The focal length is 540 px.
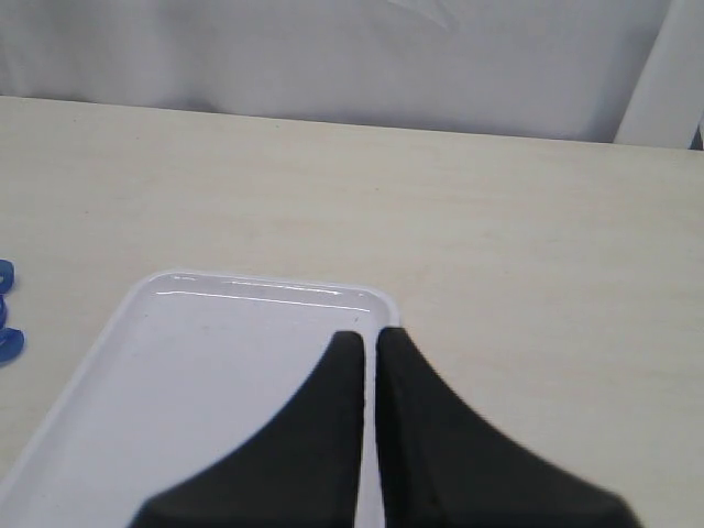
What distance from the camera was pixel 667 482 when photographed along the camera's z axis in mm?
314

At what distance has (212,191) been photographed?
53.3cm

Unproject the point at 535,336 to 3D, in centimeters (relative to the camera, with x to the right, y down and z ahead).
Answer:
(13.5, 6.8, 39.9)

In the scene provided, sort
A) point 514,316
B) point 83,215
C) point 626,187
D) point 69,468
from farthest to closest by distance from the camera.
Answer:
point 626,187 > point 83,215 > point 514,316 > point 69,468

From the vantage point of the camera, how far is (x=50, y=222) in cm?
48.1

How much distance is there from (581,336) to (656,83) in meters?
0.364

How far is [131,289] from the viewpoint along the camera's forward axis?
16.03 inches

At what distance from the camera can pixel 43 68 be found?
0.682m

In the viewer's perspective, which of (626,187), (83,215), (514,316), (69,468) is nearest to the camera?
(69,468)

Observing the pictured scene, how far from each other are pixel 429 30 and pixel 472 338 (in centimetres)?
37.0

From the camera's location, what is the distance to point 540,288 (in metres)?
0.442

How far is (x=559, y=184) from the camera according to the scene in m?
0.582

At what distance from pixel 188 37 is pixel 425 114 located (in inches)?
11.56

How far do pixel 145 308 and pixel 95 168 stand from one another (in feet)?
0.745

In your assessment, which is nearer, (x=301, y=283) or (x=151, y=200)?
(x=301, y=283)

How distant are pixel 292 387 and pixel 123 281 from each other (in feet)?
0.548

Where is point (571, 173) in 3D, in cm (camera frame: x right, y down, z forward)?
(24.4, -7.7, 60.4)

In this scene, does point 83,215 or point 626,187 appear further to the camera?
point 626,187

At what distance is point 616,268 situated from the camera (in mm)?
470

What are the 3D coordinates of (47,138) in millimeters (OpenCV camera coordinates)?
(-338, -117, 610)

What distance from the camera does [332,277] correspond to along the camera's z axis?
0.436m

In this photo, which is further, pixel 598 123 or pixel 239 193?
pixel 598 123

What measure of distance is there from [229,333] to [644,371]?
0.292 m
